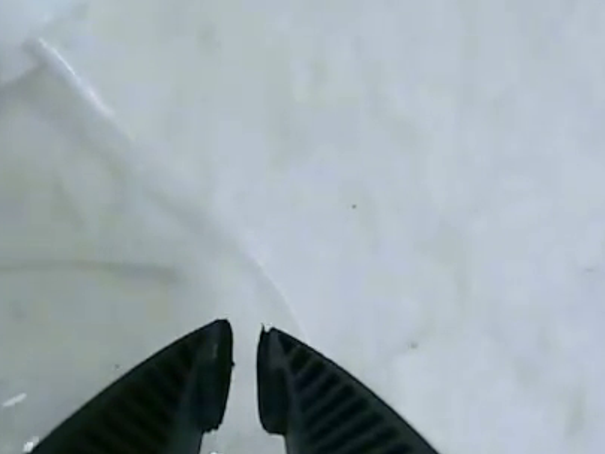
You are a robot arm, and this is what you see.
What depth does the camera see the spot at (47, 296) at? Approx. 0.152 m
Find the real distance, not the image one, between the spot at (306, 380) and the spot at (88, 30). Approx. 0.092 m
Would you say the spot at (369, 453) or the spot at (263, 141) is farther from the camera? The spot at (263, 141)
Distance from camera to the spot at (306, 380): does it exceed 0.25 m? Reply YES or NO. NO
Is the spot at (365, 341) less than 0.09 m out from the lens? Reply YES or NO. NO
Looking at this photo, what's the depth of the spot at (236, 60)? Approx. 0.159 m
